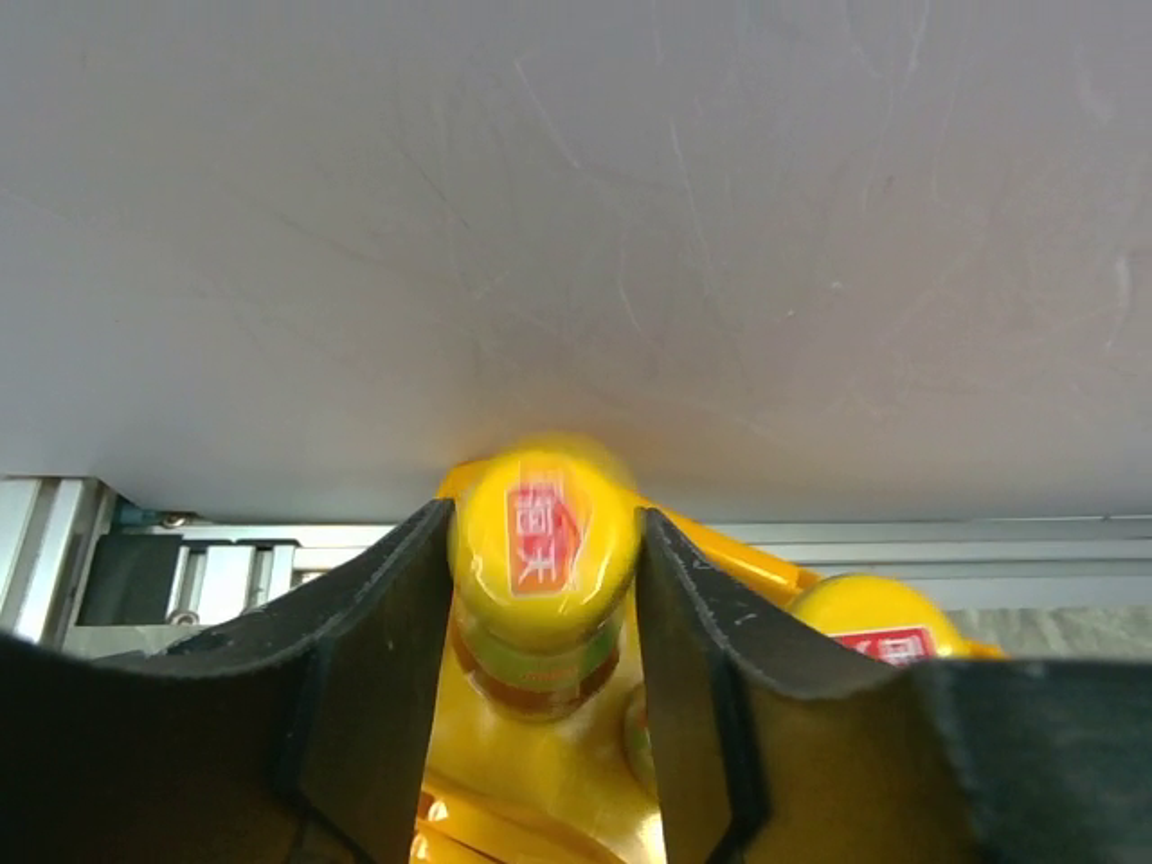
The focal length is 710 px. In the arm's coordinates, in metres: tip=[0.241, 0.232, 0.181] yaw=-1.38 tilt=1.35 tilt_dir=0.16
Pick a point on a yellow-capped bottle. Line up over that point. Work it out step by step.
Yellow-capped bottle: pixel (546, 531)
Spot straight below the gripper: (545, 520)
Gap right in the image ≈ -0.002 m
Gap up in the image ≈ -0.008 m
Image right, in the arm's axes = (cos(yaw), sin(yaw)) = (cos(-1.38), sin(-1.38)) = (0.190, -0.982)
Image up, in the arm's axes = (-sin(yaw), cos(yaw)) = (0.982, 0.190)
Move = gap right × image right + gap up × image up = -0.002 × (0.190, -0.982) + (-0.008) × (0.982, 0.190) = (-0.008, 0.000) m
Goal = tip + move = (0.241, 0.232) + (-0.008, 0.000) = (0.233, 0.232) m
Distance to move = √((-0.008)² + 0.000²) = 0.008 m
Lined up before the move (within 0.02 m)? 0.008 < 0.02, so yes
